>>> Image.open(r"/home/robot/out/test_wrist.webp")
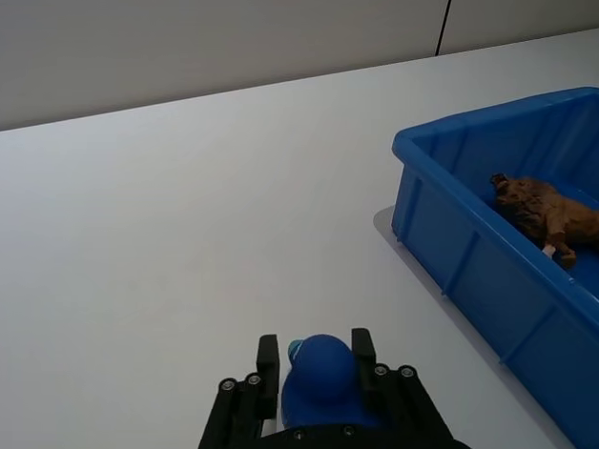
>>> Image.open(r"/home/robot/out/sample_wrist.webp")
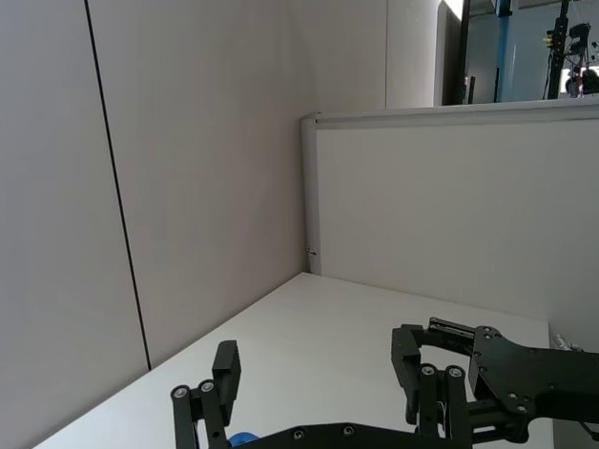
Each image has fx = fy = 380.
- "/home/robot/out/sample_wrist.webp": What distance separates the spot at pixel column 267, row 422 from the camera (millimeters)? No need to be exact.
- 442 mm
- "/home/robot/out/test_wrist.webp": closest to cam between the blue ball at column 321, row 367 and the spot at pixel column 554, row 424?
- the blue ball at column 321, row 367
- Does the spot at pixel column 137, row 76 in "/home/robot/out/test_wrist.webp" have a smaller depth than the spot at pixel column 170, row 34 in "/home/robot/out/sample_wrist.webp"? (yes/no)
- yes
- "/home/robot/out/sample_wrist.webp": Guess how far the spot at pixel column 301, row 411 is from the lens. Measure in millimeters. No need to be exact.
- 457 mm
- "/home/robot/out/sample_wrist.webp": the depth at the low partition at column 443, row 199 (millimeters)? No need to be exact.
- 675 mm
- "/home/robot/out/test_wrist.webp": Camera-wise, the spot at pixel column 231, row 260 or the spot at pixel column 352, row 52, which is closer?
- the spot at pixel column 231, row 260
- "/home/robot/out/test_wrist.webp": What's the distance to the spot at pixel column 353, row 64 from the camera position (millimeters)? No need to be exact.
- 444 mm
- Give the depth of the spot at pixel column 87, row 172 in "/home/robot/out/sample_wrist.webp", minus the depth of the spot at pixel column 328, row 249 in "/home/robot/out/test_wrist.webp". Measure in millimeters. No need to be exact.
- 200 mm
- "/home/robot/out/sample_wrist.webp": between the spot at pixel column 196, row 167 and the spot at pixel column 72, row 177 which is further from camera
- the spot at pixel column 196, row 167
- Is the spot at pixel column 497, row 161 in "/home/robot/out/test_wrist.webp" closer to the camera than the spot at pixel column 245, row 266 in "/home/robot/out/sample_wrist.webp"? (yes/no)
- yes
